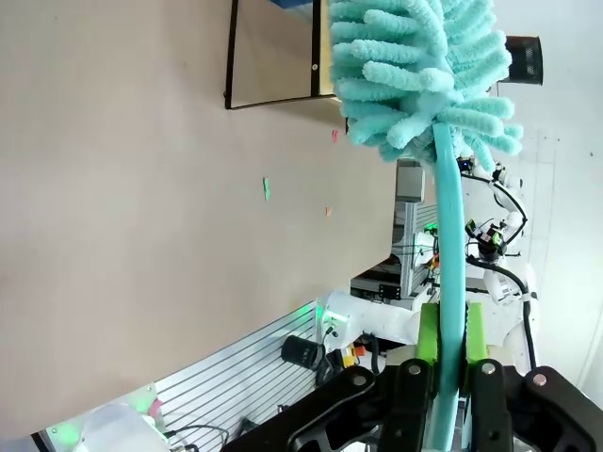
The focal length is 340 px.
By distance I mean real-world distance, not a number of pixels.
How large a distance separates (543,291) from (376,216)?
9.307 feet

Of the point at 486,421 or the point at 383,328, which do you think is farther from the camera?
the point at 383,328

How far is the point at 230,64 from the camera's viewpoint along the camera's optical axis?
471 mm

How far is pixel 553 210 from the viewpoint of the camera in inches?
107.44

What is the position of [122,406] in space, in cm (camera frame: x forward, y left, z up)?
(44.3, 29.7, -26.0)

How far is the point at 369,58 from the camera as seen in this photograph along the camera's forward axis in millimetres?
129

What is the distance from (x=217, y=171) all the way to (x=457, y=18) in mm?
421

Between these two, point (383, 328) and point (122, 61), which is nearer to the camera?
point (122, 61)

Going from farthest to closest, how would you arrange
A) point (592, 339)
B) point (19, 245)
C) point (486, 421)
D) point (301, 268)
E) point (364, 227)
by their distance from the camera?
point (592, 339) → point (364, 227) → point (301, 268) → point (19, 245) → point (486, 421)

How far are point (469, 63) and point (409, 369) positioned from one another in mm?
136

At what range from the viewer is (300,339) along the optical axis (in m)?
0.935

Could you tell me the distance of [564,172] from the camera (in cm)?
262.1

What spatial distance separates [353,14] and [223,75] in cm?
39.4

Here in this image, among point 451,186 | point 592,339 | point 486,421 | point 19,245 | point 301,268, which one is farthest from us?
point 592,339

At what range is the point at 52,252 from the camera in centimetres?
27.6

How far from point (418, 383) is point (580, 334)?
3.964 meters

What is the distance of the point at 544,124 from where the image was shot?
2.639 meters

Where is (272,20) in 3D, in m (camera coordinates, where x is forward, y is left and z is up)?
(0.518, 0.064, 0.400)

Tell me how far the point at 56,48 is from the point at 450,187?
1.230 feet

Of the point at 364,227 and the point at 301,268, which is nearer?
the point at 301,268

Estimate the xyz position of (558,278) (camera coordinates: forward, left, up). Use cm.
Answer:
(277.8, -251.5, -35.3)

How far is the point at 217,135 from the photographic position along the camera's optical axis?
0.483 m

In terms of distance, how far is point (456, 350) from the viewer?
113 millimetres
